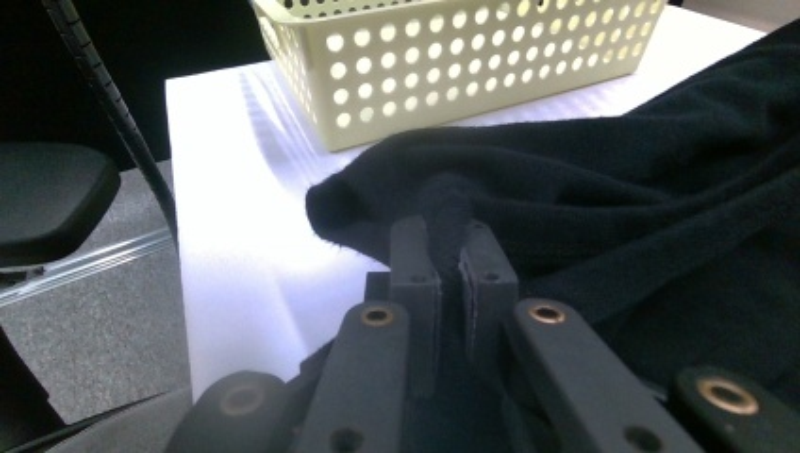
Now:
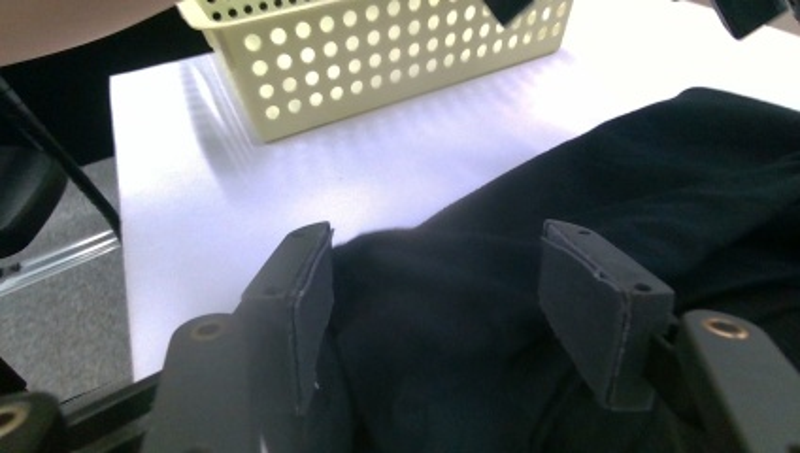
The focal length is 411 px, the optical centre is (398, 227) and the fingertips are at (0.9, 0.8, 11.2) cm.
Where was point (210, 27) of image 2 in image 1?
[294, 22]
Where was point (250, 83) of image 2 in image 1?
[325, 87]
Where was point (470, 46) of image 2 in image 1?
[550, 62]
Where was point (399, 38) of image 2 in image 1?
[481, 48]
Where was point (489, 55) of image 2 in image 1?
[568, 73]
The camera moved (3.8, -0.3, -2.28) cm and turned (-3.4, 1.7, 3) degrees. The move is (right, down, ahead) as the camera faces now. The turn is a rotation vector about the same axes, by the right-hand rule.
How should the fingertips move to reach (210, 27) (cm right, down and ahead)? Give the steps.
Match in image 1: (294, 22)
Lens distortion: small
Corrected for the turn = (294, 22) rotated by (3.4, -1.7, -3) degrees = (266, -5)
Shift in x = 266 - 210 = 56 px
Pixels from centre = 266 - 398 = -132 px
Depth = (focal length * move right - pixels from centre * move ahead) / shift = (411 * 3.8 - (-132) * (-2.28)) / 56 = (1561.8 - 300.96) / 56 = 1260.84 / 56 = 22.5 cm
Right of the camera ~ -10.4 cm
Down from the camera ~ -11.1 cm
Offset = (right, down, depth) - fingertips = (-10.4, -11.1, 22.5) - (0.9, 0.8, 11.2) = (-11.3, -11.9, 11.3) cm
Would closing now pinch that exact spot? no
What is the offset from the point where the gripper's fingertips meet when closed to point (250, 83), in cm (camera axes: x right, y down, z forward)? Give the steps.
Match in image 1: (325, 87)
Lens distortion: small
Corrected for the turn = (325, 87) rotated by (3.4, -1.7, -3) degrees = (302, 63)
Shift in x = 302 - 250 = 52 px
Pixels from centre = 302 - 398 = -96 px
Depth = (focal length * move right - pixels from centre * move ahead) / shift = (411 * 3.8 - (-96) * (-2.28)) / 52 = (1561.8 - 218.88) / 52 = 1342.92 / 52 = 25.8 cm
Right of the camera = (x - centre x) * depth / focal length = (250 - 398) * 25.8 / 411 = -9.3 cm
Down from the camera = (y - centre y) * depth / focal length = (83 - 227) * 25.8 / 411 = -9.0 cm
Offset = (right, down, depth) - fingertips = (-9.3, -9.0, 25.8) - (0.9, 0.8, 11.2) = (-10.2, -9.8, 14.6) cm
Would closing now pinch that exact spot? no
